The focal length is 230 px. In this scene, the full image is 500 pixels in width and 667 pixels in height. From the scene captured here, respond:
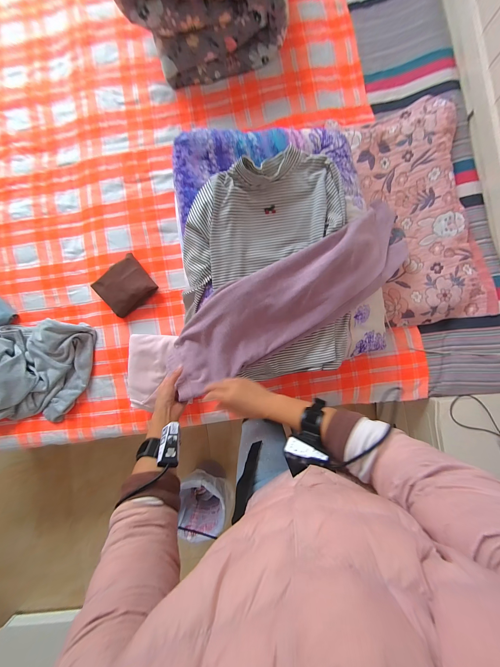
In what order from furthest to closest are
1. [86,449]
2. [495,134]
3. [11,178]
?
[86,449] > [11,178] > [495,134]

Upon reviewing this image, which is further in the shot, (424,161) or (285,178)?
(424,161)

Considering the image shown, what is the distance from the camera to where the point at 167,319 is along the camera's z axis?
2.633 feet

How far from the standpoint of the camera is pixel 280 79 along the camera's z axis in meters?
0.773

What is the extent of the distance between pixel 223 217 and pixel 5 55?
3.810 ft

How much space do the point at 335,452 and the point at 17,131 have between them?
1.431m

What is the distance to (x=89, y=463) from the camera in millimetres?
1342

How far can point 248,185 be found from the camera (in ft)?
1.779

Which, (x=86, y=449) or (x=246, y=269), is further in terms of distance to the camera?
(x=86, y=449)

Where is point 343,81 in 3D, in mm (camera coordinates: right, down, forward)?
(312, -841, 766)

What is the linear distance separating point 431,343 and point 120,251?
110.4 centimetres

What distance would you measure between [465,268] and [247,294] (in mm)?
690

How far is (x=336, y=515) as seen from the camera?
0.192 m

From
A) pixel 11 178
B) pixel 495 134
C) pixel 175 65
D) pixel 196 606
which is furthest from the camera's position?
pixel 11 178

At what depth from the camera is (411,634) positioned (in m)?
0.126

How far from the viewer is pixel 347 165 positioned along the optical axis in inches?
23.44

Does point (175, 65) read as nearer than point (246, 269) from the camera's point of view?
No

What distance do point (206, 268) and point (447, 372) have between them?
82.9 centimetres

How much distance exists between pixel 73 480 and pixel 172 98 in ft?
6.280

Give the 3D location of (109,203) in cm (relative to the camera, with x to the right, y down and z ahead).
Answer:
(-49.5, -45.9, 81.2)

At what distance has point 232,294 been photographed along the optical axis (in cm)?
53.1

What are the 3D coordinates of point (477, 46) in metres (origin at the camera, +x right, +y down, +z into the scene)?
(0.638, -0.806, 0.645)

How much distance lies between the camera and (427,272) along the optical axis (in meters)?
0.725
